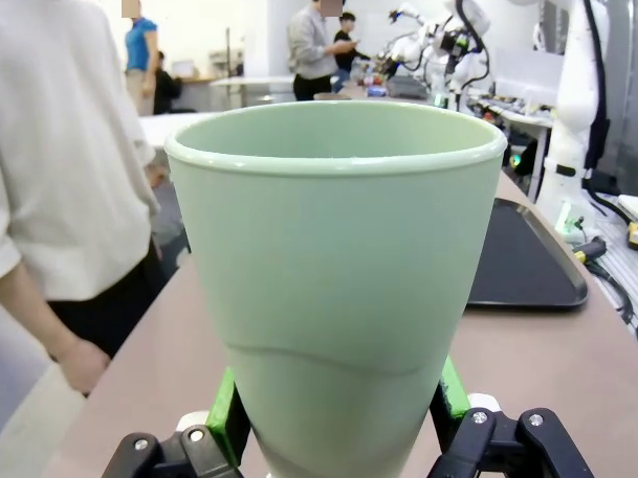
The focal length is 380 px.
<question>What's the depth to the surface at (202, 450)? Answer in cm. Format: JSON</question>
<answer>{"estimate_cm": 8.6}</answer>
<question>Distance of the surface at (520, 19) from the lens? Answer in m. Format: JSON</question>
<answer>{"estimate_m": 3.857}</answer>
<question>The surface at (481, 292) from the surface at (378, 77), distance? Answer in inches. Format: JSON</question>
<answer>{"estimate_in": 89.6}</answer>
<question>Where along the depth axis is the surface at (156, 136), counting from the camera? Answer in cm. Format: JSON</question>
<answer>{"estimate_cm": 128.2}</answer>
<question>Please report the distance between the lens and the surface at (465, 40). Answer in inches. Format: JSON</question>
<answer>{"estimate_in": 37.1}</answer>
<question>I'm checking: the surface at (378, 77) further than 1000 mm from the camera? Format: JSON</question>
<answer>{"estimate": true}</answer>
